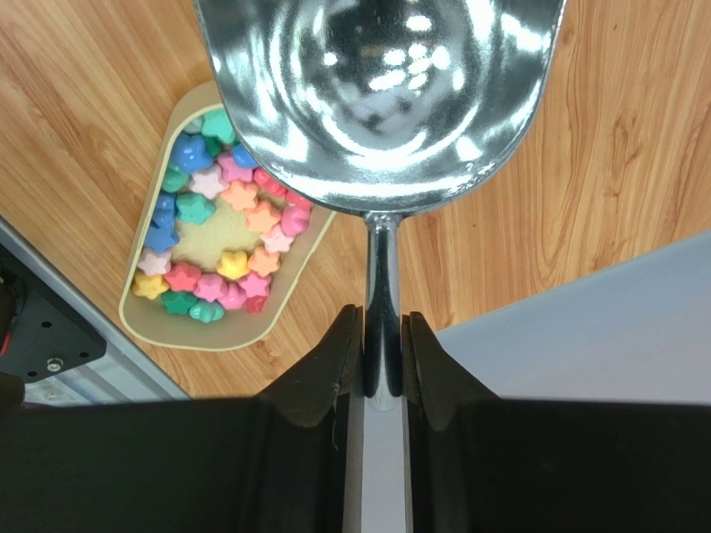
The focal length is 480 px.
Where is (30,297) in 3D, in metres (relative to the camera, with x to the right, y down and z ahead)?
(-0.214, 0.021, 0.328)

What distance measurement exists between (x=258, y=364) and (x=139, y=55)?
28.3 centimetres

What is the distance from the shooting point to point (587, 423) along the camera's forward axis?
0.032m

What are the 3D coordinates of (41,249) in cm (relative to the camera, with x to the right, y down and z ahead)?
(-20.1, -1.1, 31.8)

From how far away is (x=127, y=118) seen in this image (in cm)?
27.6

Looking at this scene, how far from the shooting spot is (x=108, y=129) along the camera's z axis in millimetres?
277

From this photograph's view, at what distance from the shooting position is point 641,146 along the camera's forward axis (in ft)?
1.256

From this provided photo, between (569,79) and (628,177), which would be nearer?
(569,79)

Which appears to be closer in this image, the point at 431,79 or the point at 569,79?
the point at 431,79

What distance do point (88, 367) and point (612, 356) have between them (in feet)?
1.631

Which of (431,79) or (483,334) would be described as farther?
(483,334)

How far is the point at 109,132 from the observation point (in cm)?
27.9

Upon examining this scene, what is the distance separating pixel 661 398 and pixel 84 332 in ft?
1.702

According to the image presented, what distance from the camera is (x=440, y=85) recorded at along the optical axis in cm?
9.5

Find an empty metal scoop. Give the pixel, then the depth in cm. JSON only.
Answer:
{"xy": [381, 89], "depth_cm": 9.4}

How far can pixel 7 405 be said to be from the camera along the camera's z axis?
24.4cm

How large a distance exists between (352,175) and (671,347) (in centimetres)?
51.6

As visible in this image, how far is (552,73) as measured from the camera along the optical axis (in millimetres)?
317
